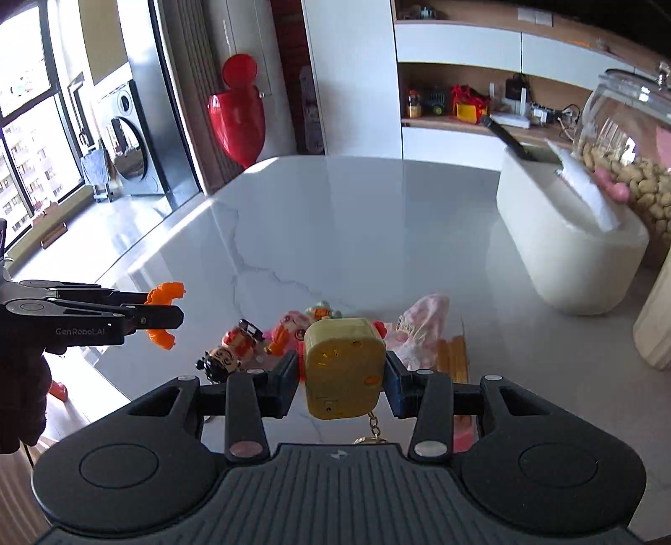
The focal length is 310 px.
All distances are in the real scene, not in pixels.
The spot at pixel 429,276 is how far from the spot at pixel 510,533? -> approximately 13.4 inches
How much distance separates the camera from the spot at pixel 608,306? -> approximately 9.4 inches
what is distance of the spot at pixel 429,276 to the camera -> approximately 14.1 inches
What distance is the spot at pixel 153,379 from the camera at? -> approximately 10.6 inches
Quick one: depth of the spot at pixel 510,533? -> approximately 1.3 inches
